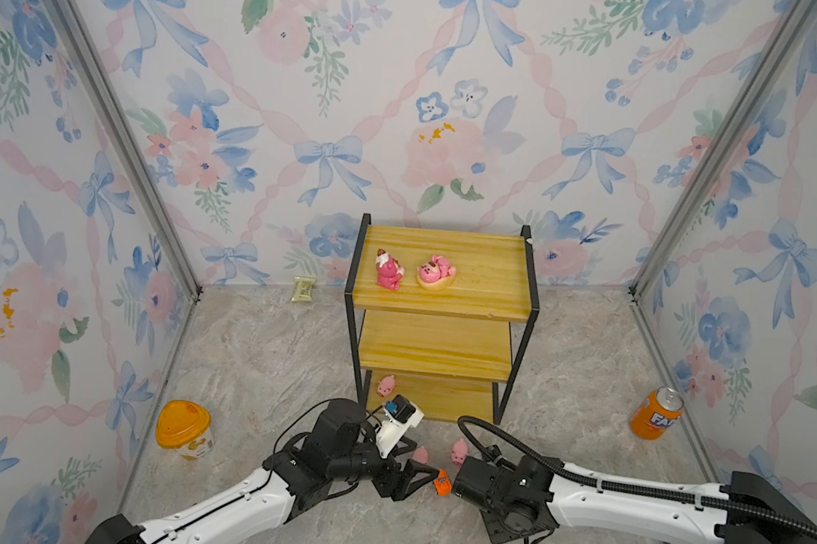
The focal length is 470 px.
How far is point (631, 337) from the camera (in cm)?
112.8
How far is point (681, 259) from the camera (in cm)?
109.8
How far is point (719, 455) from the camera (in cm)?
96.7
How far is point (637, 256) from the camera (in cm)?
118.5
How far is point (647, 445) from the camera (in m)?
0.951
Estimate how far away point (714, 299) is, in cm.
98.1
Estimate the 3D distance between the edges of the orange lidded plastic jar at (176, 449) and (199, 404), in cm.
8.9
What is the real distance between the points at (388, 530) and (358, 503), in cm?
7.5
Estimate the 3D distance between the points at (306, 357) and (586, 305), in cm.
71.7
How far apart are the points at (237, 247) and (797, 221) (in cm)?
113.4
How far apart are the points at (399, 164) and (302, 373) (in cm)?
50.7
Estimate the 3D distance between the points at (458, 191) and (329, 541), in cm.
77.1
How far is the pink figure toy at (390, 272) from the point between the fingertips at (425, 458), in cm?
31.8
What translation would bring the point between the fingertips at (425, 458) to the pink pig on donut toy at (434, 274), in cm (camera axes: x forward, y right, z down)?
-5.9, 0.9, -30.3
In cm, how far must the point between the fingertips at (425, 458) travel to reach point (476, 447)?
8.8
